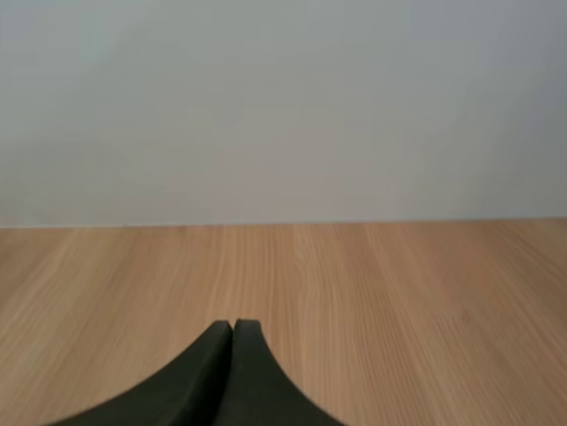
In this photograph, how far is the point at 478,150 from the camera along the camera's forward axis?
1.464 feet

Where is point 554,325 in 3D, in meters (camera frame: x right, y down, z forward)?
(0.222, 0.093, 0.325)

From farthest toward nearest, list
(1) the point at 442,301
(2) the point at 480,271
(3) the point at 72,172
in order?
(3) the point at 72,172
(2) the point at 480,271
(1) the point at 442,301

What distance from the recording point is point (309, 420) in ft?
0.204

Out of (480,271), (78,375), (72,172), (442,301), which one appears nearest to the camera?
(78,375)

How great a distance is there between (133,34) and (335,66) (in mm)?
195

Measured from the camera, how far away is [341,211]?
0.481 metres

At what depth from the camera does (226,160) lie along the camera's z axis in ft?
1.459

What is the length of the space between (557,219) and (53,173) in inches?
23.39

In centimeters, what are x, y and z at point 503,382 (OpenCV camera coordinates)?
(15.4, 12.0, 27.7)

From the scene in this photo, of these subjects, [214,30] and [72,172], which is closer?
[214,30]

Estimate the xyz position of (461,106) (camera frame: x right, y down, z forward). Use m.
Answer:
(0.186, -0.111, 0.422)

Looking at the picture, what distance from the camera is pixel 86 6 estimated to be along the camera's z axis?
37.1 cm

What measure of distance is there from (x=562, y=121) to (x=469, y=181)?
11.0 centimetres

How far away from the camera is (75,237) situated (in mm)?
460

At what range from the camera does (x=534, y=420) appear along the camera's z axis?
251 millimetres

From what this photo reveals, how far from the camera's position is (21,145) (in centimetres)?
43.2

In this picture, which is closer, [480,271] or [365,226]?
[480,271]

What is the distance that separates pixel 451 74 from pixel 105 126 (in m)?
0.360

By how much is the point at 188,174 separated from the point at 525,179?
0.387m

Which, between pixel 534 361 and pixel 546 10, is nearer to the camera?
pixel 534 361

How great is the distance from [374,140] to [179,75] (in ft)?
0.698

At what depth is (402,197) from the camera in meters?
0.473
